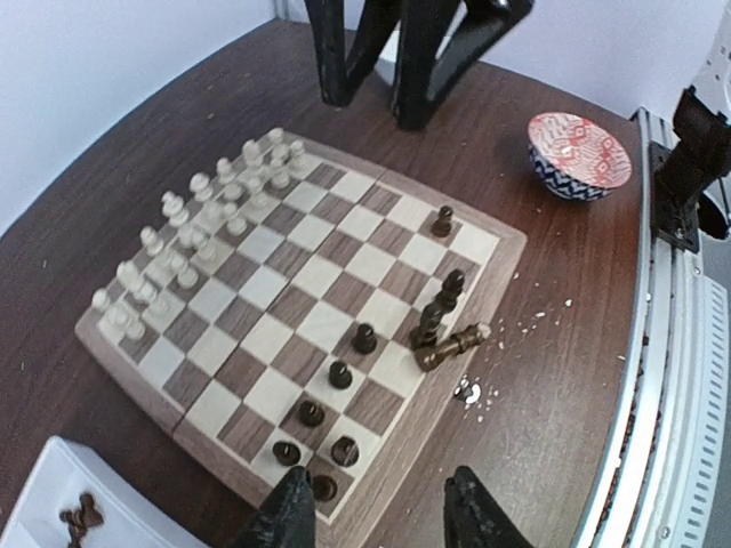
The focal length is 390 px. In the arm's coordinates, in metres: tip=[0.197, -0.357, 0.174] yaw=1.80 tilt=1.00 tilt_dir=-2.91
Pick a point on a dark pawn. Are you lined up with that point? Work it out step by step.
Dark pawn: pixel (363, 341)
Spot straight below the gripper: (377, 497)
Gap right in the image ≈ -0.010 m
Gap up in the image ≈ 0.098 m
Image right, in the arm's axes = (cos(yaw), sin(yaw)) = (cos(1.80), sin(1.80)) = (-0.227, 0.974)
Image up, in the arm's axes = (-sin(yaw), cos(yaw)) = (-0.974, -0.227)
Move = gap right × image right + gap up × image up = -0.010 × (-0.227, 0.974) + 0.098 × (-0.974, -0.227) = (-0.093, -0.032) m
Target = tip + move = (0.197, -0.357) + (-0.093, -0.032) = (0.104, -0.389) m
Distance to move = √((-0.093)² + (-0.032)²) = 0.098 m
Lined up (within 0.02 m)? 0.098 ≥ 0.02, so no
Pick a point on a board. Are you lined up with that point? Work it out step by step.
Board: pixel (340, 251)
Spot straight below the gripper: (377, 497)
Gap right in the image ≈ -0.031 m
Gap up in the image ≈ 0.179 m
Image right, in the arm's axes = (cos(yaw), sin(yaw)) = (cos(1.80), sin(1.80)) = (-0.227, 0.974)
Image up, in the arm's axes = (-sin(yaw), cos(yaw)) = (-0.974, -0.227)
Move = gap right × image right + gap up × image up = -0.031 × (-0.227, 0.974) + 0.179 × (-0.974, -0.227) = (-0.167, -0.071) m
Target = tip + move = (0.197, -0.357) + (-0.167, -0.071) = (0.030, -0.428) m
Distance to move = √((-0.167)² + (-0.071)²) = 0.181 m
Lined up (within 0.02 m)? 0.181 ≥ 0.02, so no
